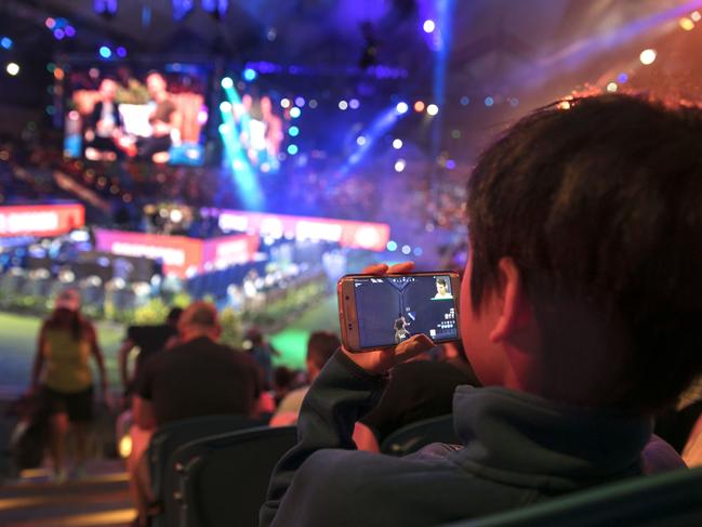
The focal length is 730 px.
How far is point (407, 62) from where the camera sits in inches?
668

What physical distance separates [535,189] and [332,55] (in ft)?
54.4

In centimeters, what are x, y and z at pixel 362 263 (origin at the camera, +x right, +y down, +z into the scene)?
(25, 0, 1528)

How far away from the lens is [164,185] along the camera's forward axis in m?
19.6

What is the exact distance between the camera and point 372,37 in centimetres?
1179

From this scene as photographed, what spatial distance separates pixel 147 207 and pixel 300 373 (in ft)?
33.7

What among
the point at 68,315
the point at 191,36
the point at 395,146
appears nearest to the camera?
the point at 68,315

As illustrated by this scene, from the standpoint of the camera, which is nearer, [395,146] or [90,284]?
[90,284]

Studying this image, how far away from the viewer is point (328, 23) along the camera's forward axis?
15.6m

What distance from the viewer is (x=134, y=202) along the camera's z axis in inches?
750

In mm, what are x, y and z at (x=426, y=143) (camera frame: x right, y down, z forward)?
(2114, -3352, 20328)

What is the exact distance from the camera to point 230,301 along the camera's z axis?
11734mm

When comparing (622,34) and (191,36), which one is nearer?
(622,34)

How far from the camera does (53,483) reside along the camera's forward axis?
448 cm

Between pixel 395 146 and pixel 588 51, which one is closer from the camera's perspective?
pixel 588 51

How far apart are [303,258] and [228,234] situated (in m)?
2.21

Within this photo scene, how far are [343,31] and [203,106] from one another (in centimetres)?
493

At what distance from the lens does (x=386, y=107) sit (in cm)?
1923

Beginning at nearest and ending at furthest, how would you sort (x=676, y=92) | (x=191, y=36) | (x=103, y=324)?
(x=676, y=92) → (x=103, y=324) → (x=191, y=36)

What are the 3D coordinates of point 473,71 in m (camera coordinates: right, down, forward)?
(2.96, -4.64, 17.66)

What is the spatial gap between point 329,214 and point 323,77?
345cm

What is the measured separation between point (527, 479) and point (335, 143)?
1988 centimetres

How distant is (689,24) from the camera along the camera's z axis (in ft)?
32.7
